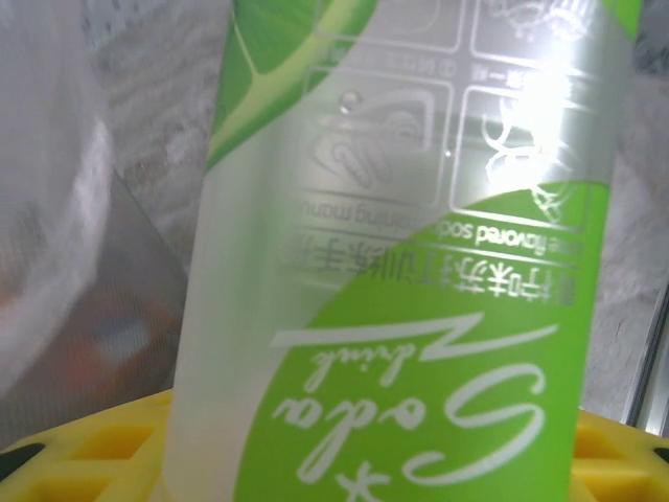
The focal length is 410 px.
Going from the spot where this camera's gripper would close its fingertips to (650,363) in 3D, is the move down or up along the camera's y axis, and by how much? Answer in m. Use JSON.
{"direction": "down", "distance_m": 0.048}

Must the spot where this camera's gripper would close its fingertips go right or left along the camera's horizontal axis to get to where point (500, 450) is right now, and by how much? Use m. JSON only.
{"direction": "right", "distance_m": 0.018}

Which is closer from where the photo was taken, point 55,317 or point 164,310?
point 55,317

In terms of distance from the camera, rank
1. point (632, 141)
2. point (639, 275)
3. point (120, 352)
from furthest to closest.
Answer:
point (632, 141), point (639, 275), point (120, 352)

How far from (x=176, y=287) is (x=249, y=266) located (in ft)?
0.965

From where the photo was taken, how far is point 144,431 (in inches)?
2.59

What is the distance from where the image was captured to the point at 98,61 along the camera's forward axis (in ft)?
1.753

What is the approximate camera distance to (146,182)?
1.387 feet

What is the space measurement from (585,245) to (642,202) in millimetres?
405

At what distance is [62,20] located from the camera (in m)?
0.139

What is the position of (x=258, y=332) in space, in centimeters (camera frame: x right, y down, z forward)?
(-1.0, 1.0, 5.1)

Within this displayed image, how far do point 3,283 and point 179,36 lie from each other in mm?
533

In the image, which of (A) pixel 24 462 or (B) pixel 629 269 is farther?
(B) pixel 629 269

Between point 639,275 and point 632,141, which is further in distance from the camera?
point 632,141

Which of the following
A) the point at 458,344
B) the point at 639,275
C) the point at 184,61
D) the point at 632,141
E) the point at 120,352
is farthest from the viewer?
the point at 184,61

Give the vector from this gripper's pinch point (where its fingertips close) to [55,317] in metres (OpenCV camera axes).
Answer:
(-0.109, -0.010, 0.062)

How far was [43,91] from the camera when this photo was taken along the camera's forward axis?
130 mm

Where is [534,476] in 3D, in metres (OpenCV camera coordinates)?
(0.024, 0.027, 0.049)

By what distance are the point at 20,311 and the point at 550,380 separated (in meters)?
0.157

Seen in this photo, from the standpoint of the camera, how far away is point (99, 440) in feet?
0.209

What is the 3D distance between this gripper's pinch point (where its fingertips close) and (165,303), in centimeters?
23.7

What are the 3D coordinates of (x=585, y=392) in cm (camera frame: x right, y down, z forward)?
(17.9, 10.3, 29.5)

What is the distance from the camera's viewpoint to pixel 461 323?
0.049m

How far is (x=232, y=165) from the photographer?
56 mm

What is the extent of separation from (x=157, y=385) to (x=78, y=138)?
0.201m

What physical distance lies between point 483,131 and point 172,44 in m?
0.605

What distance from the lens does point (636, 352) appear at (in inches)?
12.09
